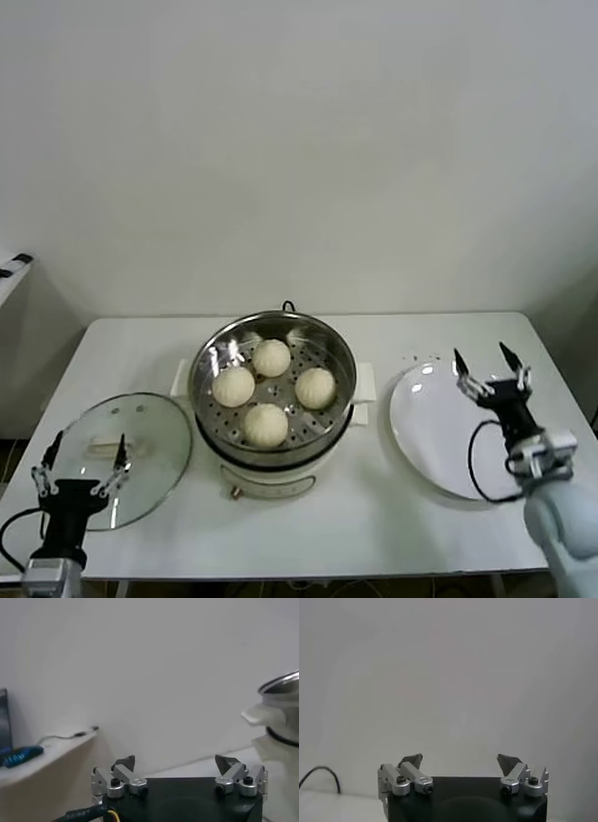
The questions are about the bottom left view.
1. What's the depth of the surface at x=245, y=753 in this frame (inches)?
23.4in.
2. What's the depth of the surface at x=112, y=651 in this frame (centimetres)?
66.3cm.
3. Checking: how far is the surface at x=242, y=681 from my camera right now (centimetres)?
60.4cm.
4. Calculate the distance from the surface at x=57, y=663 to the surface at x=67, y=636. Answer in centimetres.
9.8cm.
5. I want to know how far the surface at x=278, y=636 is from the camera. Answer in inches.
21.8in.
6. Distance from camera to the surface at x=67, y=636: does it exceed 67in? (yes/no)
No.
